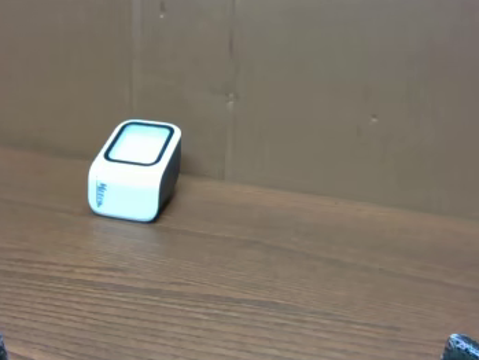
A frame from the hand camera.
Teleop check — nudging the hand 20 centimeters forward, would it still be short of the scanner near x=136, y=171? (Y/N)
Y.

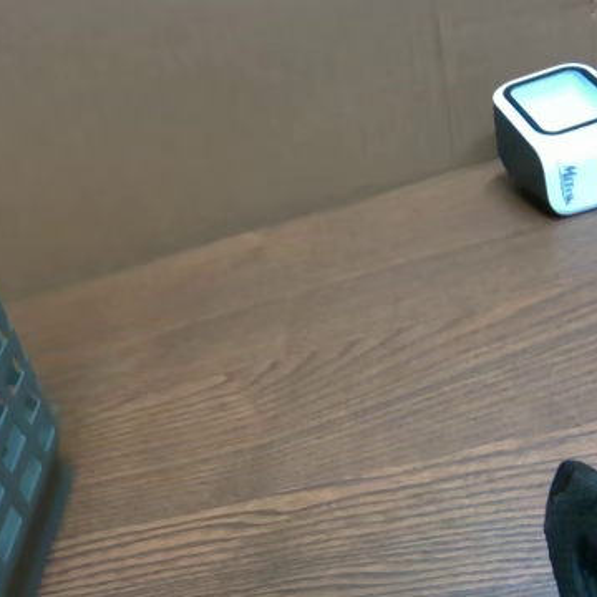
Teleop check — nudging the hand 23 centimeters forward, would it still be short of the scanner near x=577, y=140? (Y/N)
Y.

